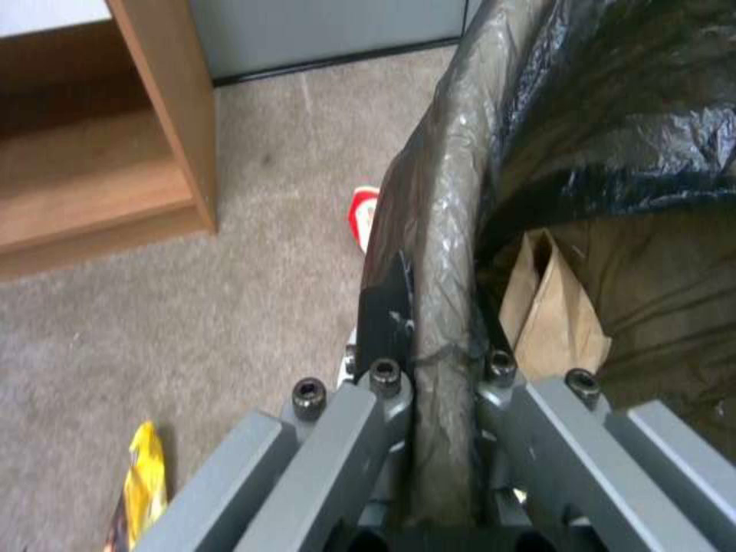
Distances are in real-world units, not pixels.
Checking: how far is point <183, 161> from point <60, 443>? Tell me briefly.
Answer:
Estimated: 31.7 cm.
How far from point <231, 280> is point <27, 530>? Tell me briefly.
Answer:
Best guess: 32.1 cm.
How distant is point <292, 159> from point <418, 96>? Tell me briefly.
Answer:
Roughly 28.4 cm in a straight line.
